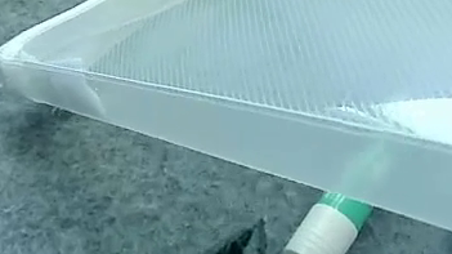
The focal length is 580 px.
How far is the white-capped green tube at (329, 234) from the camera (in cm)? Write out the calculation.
Real size ≈ 2.0 cm
Edges: (304, 218), (349, 247)
Size in pixels = √((349 - 304)² + (247 - 218)²) = 54 px
Distance = focal length × real size / size in pixels = 580 × 2.0 / 54 = 21.5 cm
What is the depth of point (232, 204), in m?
0.234
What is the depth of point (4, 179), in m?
0.237
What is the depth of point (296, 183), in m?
0.239
